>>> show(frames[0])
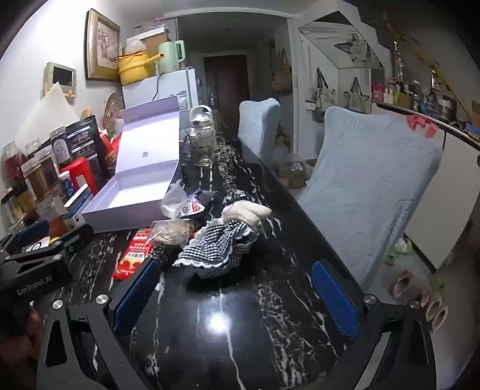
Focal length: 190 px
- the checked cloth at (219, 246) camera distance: 23.5 centimeters.
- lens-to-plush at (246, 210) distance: 25.0 centimeters.
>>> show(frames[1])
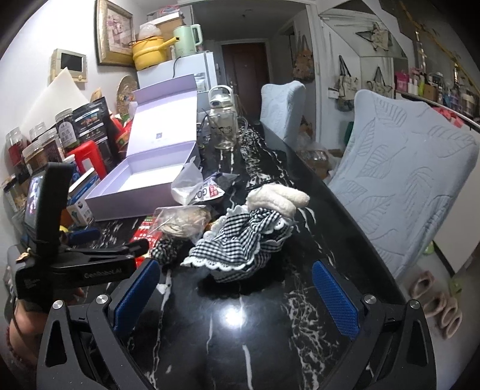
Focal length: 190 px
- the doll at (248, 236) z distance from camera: 17.6 centimeters.
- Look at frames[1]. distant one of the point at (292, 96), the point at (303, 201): The point at (292, 96).
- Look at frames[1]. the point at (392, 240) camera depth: 32.2 centimeters.
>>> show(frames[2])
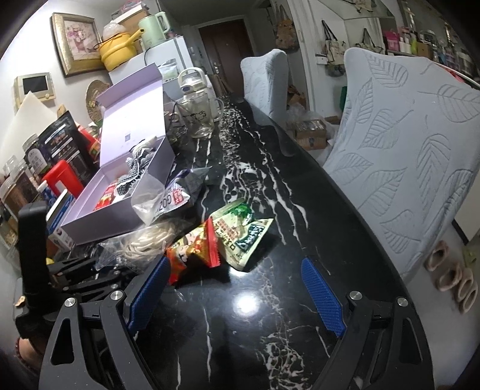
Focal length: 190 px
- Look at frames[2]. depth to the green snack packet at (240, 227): 19.3 centimeters.
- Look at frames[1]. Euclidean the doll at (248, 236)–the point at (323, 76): 209.6 centimeters.
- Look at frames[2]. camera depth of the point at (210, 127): 46.9 centimeters.
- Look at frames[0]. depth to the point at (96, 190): 45.2 centimeters.
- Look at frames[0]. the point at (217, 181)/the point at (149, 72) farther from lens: The point at (149, 72).
